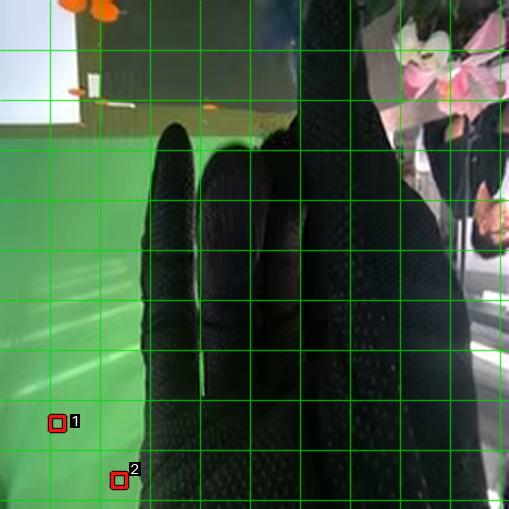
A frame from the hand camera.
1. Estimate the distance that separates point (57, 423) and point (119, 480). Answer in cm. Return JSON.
{"result_cm": 26.3}
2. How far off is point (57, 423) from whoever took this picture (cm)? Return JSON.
{"result_cm": 97.0}
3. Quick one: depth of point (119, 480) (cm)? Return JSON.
{"result_cm": 105.0}
